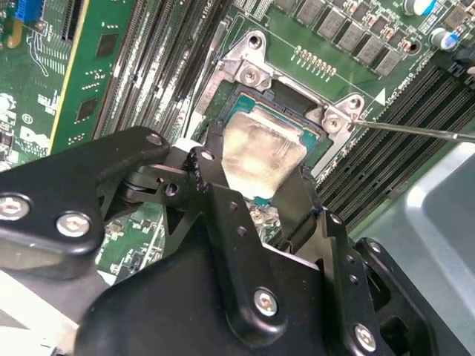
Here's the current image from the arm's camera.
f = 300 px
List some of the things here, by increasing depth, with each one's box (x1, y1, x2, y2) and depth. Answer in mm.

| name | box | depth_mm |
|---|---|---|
| green RAM module | [50, 0, 136, 153] | 103 |
| green motherboard | [0, 0, 475, 283] | 105 |
| metal CPU socket bracket | [189, 30, 364, 177] | 127 |

